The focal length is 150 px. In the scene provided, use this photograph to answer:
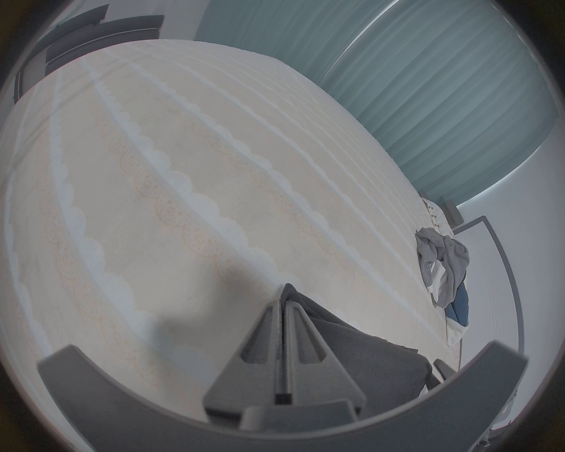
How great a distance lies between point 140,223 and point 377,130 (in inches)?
59.32

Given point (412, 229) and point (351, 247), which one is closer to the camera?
point (351, 247)

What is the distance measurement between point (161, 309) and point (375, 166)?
21.61 inches

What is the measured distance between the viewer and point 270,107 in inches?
8.76

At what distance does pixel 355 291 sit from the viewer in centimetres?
14.1

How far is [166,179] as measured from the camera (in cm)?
9.4

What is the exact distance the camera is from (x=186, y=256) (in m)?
0.08

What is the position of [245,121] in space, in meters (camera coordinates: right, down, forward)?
(-0.045, -0.135, 0.169)

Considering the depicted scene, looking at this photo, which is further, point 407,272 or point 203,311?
point 407,272

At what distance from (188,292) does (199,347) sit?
0.03 meters

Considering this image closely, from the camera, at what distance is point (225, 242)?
0.325 feet

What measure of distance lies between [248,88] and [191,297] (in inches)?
13.34

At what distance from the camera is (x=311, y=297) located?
0.371 ft

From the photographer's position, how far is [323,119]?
0.34 metres

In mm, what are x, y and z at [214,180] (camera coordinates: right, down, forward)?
(-53, -37, 114)

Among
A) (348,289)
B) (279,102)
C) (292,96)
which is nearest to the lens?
(348,289)

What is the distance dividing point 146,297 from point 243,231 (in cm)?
7.5

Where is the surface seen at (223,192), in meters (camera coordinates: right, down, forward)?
(-0.045, -0.026, 0.114)

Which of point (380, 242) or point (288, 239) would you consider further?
point (380, 242)

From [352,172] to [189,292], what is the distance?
30.3cm

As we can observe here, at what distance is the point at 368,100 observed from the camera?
2.861ft

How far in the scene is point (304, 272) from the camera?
4.73 inches

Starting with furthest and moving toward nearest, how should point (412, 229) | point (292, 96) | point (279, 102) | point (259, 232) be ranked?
1. point (412, 229)
2. point (292, 96)
3. point (279, 102)
4. point (259, 232)
